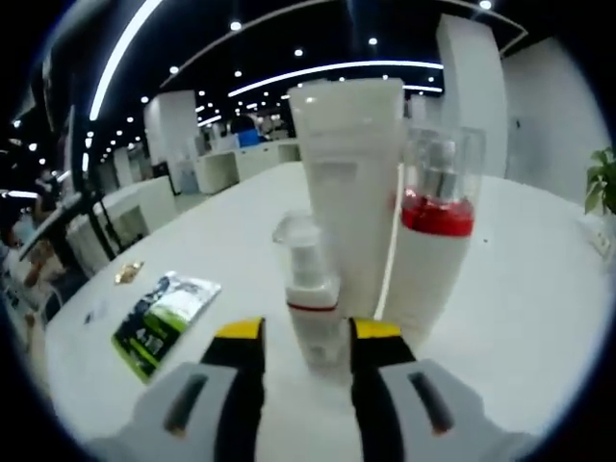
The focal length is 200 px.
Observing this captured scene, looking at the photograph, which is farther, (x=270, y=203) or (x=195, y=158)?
(x=195, y=158)

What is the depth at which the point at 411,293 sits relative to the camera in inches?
3.75

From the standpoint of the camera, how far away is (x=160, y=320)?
0.573ft

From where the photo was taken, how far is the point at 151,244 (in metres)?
0.363

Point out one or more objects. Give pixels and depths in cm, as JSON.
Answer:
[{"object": "small pump bottle", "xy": [313, 308], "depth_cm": 9.3}, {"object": "tall white tube", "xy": [348, 183], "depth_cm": 9.7}]

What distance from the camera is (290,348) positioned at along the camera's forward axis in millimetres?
159

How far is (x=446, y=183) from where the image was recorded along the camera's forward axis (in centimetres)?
7.2

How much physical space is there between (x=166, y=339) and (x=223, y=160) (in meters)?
3.829

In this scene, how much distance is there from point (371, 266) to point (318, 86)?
4.08 inches

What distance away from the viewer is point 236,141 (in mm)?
2881

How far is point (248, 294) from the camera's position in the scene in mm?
227

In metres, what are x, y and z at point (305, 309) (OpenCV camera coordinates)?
(-0.001, 0.039, 0.094)

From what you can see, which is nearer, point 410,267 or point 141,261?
point 410,267

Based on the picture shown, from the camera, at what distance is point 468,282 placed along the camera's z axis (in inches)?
7.32

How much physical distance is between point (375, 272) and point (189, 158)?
4535mm

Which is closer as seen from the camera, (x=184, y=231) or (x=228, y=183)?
(x=184, y=231)

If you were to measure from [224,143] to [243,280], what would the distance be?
11.229 ft

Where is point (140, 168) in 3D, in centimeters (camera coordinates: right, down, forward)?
(-435.0, -157.4, 369.3)
